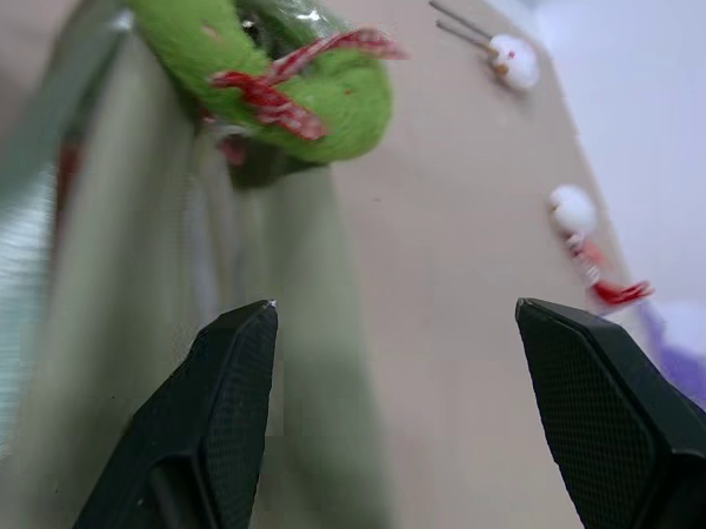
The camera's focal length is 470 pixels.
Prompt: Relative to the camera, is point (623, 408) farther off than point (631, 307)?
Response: Nope

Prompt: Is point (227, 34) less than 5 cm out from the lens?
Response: Nope

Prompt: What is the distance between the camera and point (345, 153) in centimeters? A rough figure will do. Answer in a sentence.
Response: In this image, the depth of point (345, 153) is roughly 14 cm.

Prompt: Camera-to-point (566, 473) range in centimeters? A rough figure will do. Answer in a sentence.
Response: The distance from the camera to point (566, 473) is 8 cm.

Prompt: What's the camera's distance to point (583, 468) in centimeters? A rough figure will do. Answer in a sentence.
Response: The z-distance from the camera to point (583, 468) is 7 cm.

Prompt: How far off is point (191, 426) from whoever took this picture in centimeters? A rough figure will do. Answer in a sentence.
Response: Seen from the camera, point (191, 426) lies at a depth of 6 cm.

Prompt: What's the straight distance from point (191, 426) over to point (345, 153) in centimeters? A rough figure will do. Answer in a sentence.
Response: The vector from point (191, 426) to point (345, 153) has a length of 9 cm.

